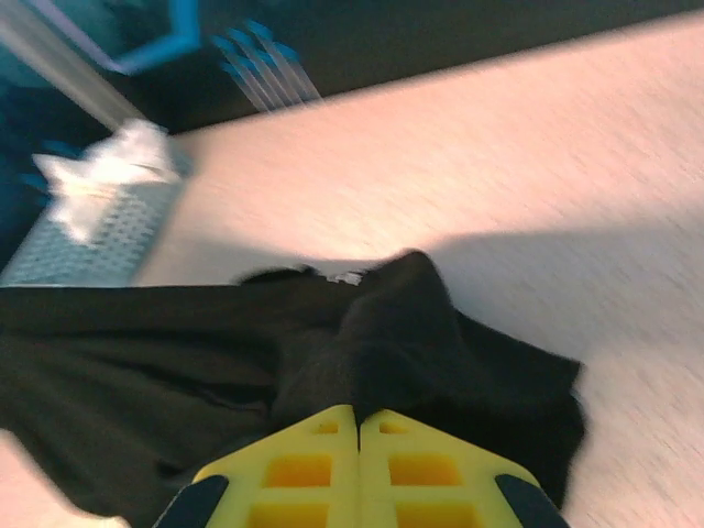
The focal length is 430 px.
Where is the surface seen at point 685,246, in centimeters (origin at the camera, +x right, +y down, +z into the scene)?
(22.9, -1.5, 29.3)

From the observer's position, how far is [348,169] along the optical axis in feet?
1.698

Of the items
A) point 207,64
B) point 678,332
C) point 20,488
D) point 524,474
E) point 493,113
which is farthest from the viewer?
point 207,64

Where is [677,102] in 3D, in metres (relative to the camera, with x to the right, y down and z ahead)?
(0.266, -0.136, 0.350)

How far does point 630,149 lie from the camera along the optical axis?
13.77 inches

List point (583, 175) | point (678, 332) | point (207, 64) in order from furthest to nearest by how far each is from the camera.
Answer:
point (207, 64) > point (583, 175) > point (678, 332)

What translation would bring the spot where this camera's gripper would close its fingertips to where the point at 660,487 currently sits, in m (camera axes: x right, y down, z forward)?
(0.170, 0.088, 0.146)

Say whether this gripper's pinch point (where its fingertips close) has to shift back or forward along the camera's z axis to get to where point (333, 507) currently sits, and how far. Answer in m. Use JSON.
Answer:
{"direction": "back", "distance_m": 0.036}

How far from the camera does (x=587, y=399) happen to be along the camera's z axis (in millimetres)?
277

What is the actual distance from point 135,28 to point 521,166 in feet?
1.937

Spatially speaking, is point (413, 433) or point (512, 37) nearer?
point (413, 433)

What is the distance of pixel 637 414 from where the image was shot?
26.0cm

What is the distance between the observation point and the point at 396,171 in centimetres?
47.5

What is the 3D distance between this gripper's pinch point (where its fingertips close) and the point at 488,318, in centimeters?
26.6

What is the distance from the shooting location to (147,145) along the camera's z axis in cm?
64.4

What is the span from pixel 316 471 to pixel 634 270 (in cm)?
31.0

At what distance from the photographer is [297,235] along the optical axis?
0.501 metres

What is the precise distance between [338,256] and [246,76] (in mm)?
365

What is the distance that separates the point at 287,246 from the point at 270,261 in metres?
0.027

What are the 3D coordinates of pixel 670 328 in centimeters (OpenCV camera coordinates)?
(20.4, 3.8, 27.4)

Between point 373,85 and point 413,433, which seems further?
point 373,85

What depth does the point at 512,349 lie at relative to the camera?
11.68 inches

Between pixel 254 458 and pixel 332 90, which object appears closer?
pixel 254 458

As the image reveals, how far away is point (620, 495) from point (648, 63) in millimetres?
362

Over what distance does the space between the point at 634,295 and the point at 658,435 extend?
0.092m

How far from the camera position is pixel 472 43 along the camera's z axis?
18.97 inches

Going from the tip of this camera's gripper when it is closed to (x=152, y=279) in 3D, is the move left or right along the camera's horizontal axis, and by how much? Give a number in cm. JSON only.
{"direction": "left", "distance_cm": 28.7}
